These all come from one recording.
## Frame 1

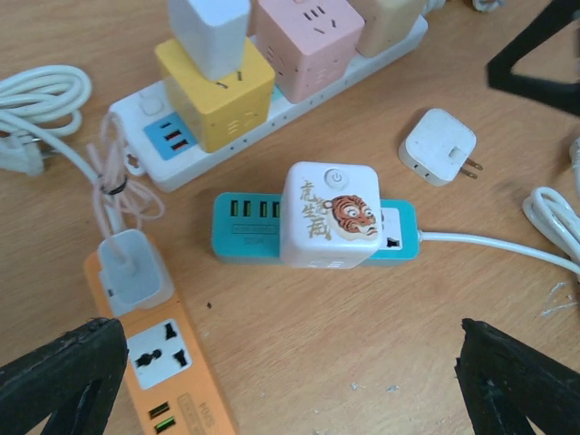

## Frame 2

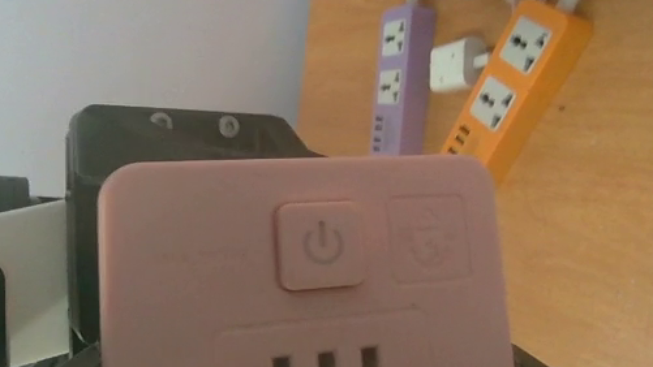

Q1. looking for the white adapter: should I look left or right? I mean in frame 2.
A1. right

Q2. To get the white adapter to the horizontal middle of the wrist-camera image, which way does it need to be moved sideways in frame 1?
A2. left

